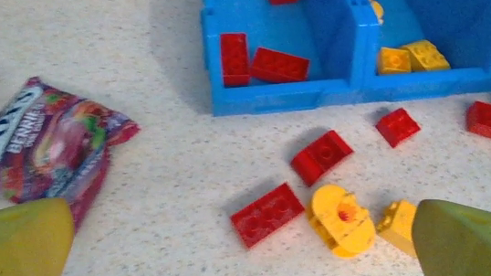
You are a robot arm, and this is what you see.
- left/right distance from the fingertips to the purple snack packet
Use inches.
- 8.0 in to the left
- What is the full left/right, up/down, forward/back move of the jaws toward the orange-yellow brick located at (396, 222) in inches?
- 5.5 in to the right, 6.9 in down, 6.3 in forward
- What is the fingertip distance to the small red brick located at (396, 126) in inches?
- Roughly 13.2 in
- How far does the blue bin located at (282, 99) sit to either side of the jaws in inches?
- 1.6 in to the right
- how far forward must the claw go to be level with the blue bin
Use inches.
- Roughly 9.9 in
- How far forward of the tool tip is the purple snack packet, along the tool axis in inches?
- Roughly 8.2 in
